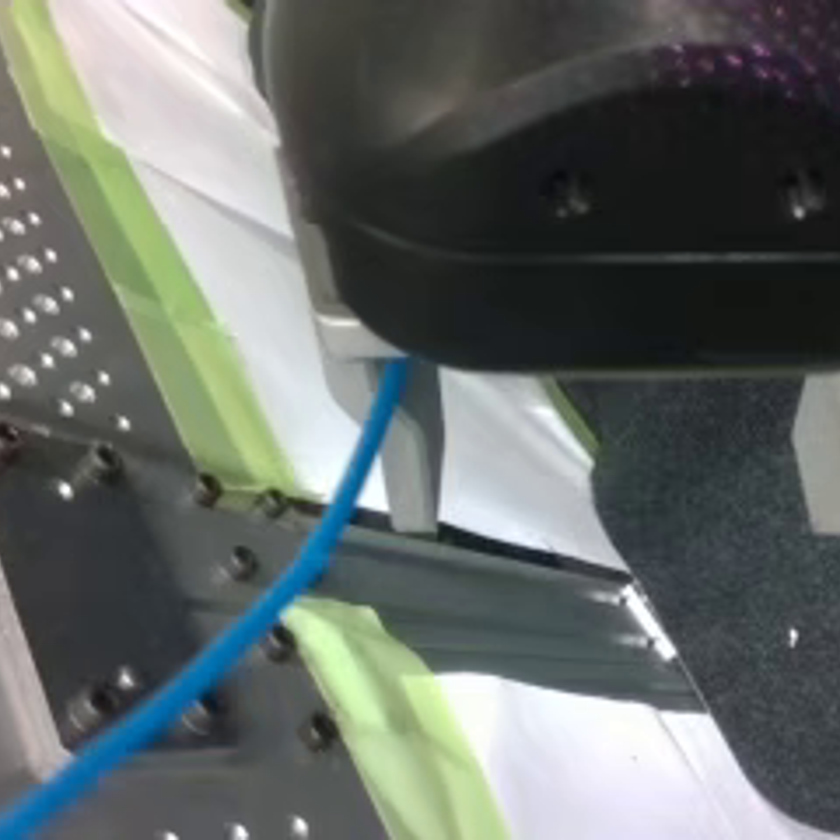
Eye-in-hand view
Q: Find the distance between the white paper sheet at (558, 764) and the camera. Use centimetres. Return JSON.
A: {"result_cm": 38.2}
